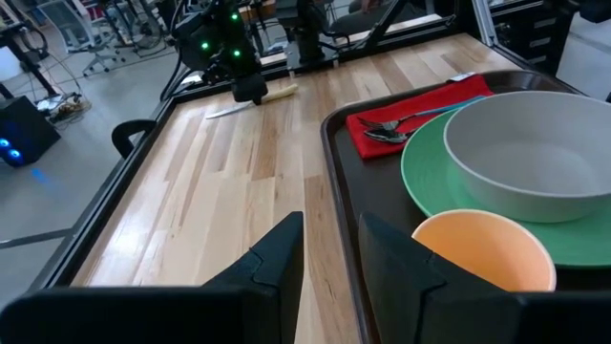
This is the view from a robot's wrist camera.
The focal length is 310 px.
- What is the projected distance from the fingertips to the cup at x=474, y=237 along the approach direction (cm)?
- Roughly 11.4 centimetres.
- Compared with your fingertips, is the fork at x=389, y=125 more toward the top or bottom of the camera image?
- Top.
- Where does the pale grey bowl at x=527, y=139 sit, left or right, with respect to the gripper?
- Right.
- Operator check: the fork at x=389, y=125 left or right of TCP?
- Right.
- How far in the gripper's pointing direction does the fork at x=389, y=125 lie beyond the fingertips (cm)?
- Roughly 38.5 centimetres.
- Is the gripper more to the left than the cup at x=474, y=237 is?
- Yes.
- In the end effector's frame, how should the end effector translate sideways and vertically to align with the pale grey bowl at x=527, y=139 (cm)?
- Right: 25.5 centimetres, down: 3.1 centimetres.
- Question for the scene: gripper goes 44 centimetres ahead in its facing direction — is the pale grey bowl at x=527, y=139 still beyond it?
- No.
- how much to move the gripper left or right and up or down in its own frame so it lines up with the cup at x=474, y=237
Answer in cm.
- Right: 12.0 centimetres, down: 7.3 centimetres.
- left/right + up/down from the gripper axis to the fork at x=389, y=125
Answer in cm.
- Right: 11.6 centimetres, down: 3.8 centimetres.
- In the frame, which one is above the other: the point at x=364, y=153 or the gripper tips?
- The point at x=364, y=153.
